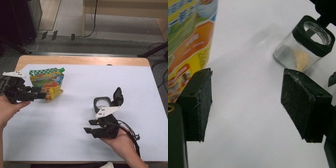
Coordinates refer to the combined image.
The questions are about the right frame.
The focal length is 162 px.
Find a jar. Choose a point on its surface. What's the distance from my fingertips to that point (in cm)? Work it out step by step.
Where the fingertips would meet: pixel (245, 81), depth: about 11.2 cm
Jar: pixel (304, 45), depth: about 27.8 cm
Forward = object depth - fingertip depth = 27.8 - 11.2 = 16.6 cm
Right of the fingertips: about 11.7 cm
Down from the fingertips: about -5.9 cm
Straight-line distance = sqrt(forward^2 + right^2 + down^2) = sqrt(16.6^2 + 11.7^2 + (-5.9)^2) = 21.1 cm
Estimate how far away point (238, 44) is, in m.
0.32
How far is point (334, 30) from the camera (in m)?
0.48
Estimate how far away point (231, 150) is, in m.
0.22
